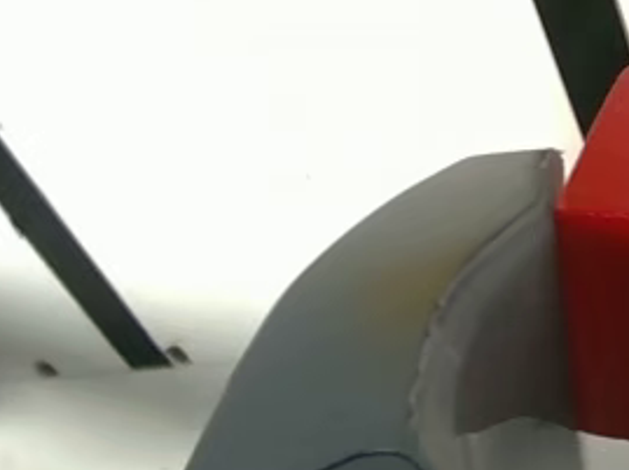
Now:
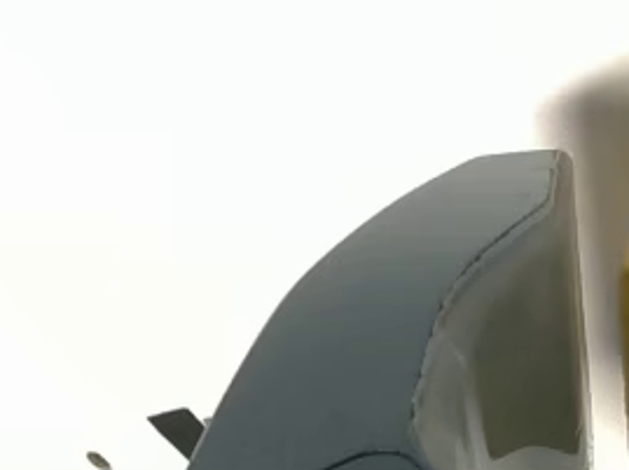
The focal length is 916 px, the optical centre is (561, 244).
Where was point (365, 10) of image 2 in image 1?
out of view
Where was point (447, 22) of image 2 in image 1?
out of view
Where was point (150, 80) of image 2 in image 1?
out of view
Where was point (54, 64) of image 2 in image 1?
out of view
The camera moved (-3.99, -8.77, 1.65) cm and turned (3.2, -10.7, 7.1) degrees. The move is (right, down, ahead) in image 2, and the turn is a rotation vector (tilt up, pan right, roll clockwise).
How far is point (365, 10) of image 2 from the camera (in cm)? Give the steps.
Match in image 1: out of view, so can't triangulate
Depth by eye ≈ 15.3 cm
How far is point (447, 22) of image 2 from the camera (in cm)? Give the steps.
Match in image 1: out of view, so can't triangulate
Depth by eye ≈ 15.0 cm
